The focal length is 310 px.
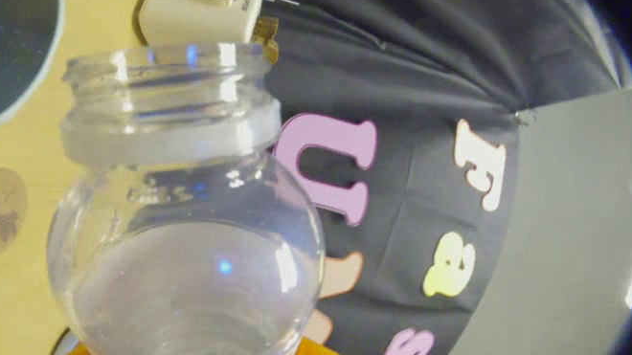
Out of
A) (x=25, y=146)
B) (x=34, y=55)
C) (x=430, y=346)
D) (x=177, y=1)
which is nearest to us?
(x=34, y=55)

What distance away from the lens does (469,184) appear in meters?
1.159

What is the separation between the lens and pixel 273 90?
936mm

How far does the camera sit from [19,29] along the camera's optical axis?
0.066m

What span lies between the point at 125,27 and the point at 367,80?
86.4cm

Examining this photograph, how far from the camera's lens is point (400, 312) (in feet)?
3.257

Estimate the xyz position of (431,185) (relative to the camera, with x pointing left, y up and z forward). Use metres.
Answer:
(-0.422, -0.021, 1.082)

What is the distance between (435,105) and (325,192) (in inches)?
24.81

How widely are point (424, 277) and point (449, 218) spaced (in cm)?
25.4

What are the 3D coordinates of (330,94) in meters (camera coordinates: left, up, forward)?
(-0.063, 0.308, 1.000)

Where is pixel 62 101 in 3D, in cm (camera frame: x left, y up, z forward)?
(24.9, 10.1, 23.8)

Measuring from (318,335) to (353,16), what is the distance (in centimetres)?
122.0

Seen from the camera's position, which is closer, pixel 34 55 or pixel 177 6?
pixel 34 55

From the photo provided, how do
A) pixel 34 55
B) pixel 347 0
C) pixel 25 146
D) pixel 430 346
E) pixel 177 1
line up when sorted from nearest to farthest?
pixel 34 55 < pixel 25 146 < pixel 177 1 < pixel 347 0 < pixel 430 346

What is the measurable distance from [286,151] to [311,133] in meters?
0.106

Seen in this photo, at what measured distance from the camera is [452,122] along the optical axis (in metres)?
1.171

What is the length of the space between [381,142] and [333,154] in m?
0.188

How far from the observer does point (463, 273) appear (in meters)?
1.119

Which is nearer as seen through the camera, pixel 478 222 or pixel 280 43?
pixel 280 43

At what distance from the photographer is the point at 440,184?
43.28 inches

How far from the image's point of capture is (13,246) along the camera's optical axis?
0.194 m

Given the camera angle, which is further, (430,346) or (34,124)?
(430,346)

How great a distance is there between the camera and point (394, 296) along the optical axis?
38.77 inches
